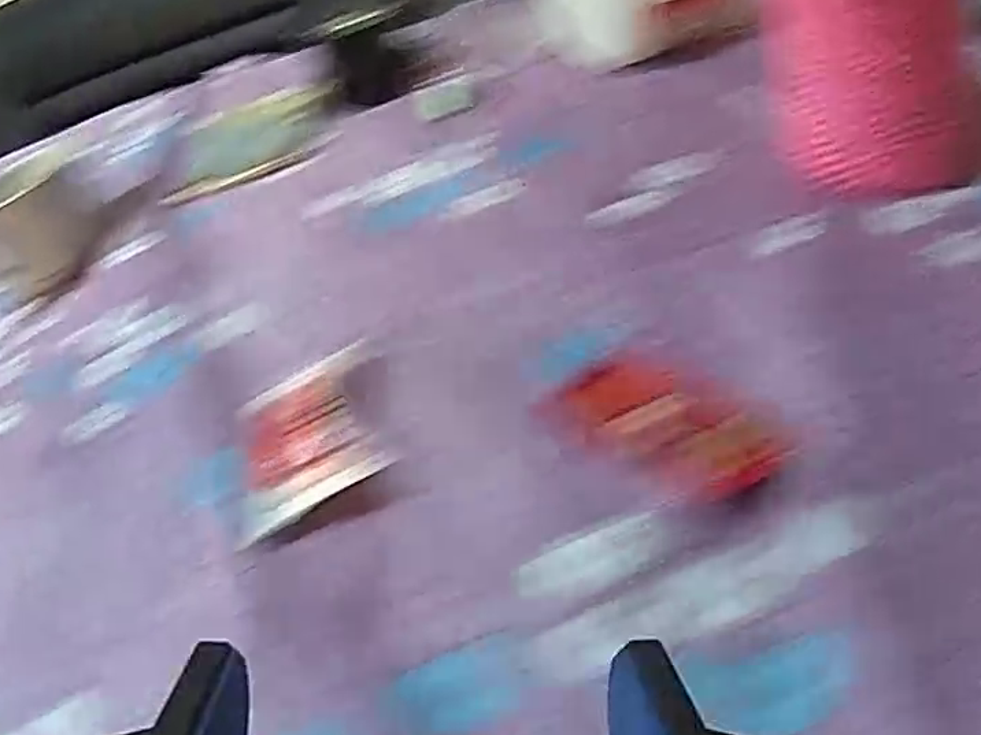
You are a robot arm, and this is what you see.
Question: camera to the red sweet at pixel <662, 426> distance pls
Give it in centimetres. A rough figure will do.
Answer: about 22 cm

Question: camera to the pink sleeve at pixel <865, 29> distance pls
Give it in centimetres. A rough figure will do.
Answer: about 23 cm

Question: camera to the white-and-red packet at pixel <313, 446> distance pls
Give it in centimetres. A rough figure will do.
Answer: about 25 cm

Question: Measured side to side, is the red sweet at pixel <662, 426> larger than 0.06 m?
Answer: no

